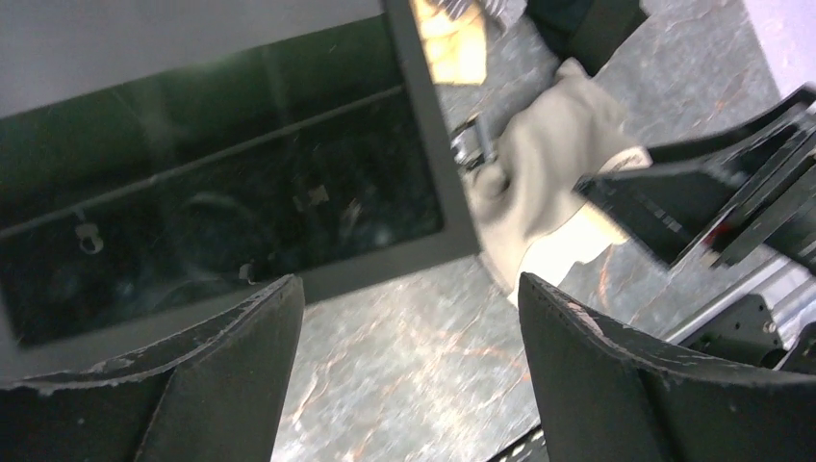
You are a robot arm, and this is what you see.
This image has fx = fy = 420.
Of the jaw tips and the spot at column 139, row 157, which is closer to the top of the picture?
the spot at column 139, row 157

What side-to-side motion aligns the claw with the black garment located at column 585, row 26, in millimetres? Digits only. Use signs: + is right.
+151

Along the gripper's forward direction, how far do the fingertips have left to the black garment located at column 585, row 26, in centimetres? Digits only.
28.0

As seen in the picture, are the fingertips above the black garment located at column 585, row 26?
no

